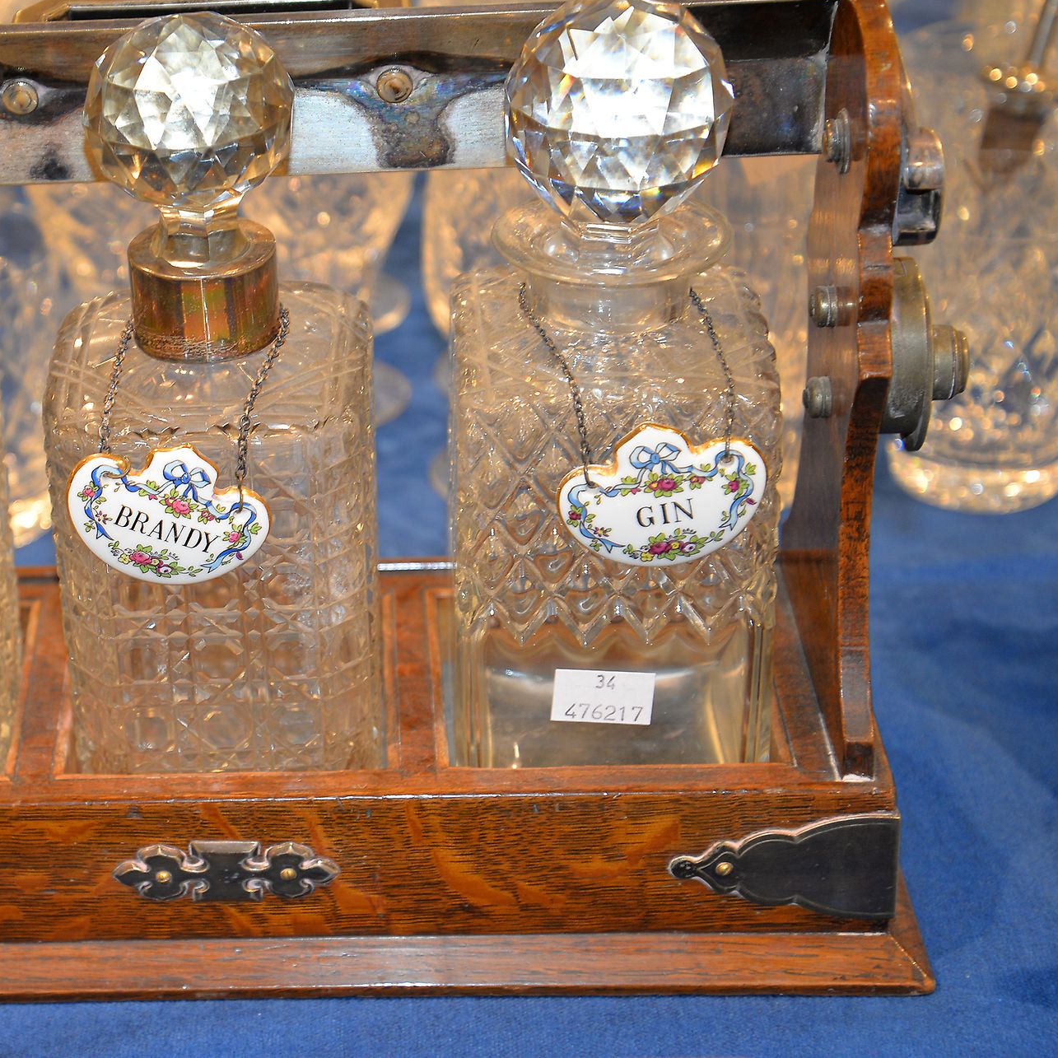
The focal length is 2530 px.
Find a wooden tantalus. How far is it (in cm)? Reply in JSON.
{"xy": [225, 834], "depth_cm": 69.8}
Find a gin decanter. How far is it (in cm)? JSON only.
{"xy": [611, 419], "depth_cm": 67.1}
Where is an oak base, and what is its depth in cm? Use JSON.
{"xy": [276, 972], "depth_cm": 71.2}
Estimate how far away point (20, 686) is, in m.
0.755
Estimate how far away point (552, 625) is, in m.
0.709
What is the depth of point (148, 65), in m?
0.634
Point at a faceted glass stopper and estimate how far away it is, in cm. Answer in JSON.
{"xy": [617, 109], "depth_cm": 63.0}
